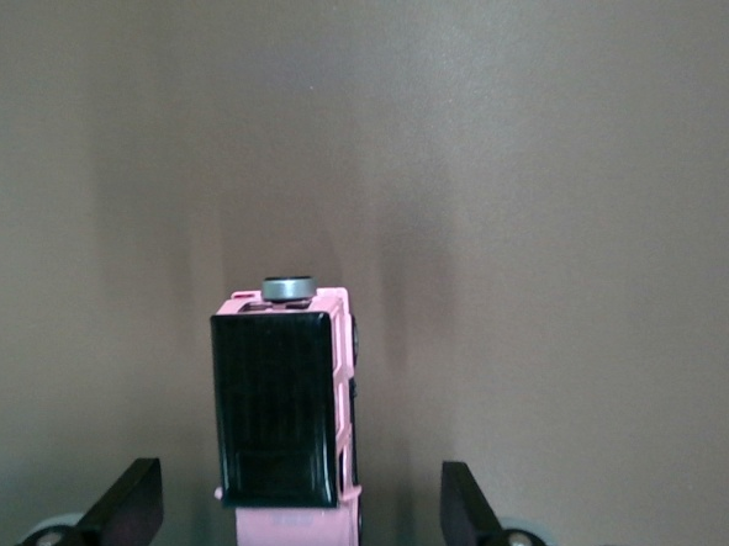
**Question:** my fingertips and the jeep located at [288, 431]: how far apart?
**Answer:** roughly 1.3 inches

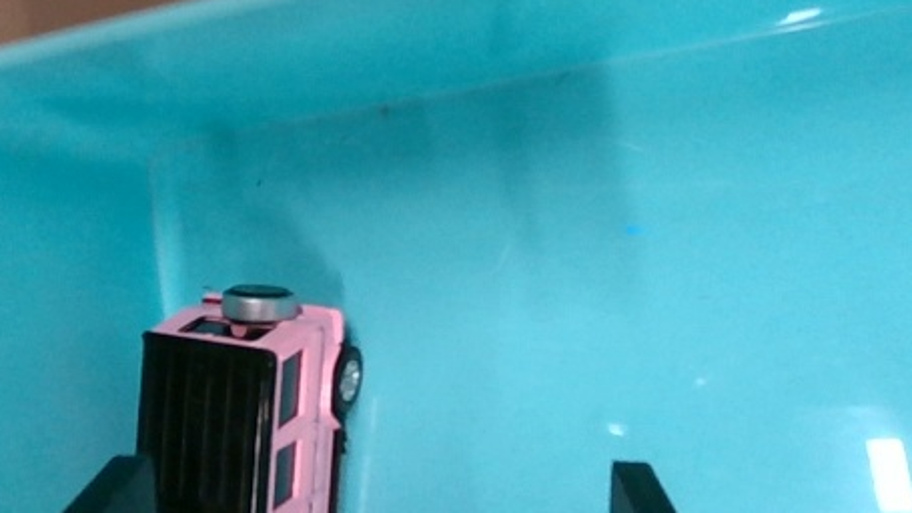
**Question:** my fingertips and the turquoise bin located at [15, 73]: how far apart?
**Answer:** roughly 5.2 inches

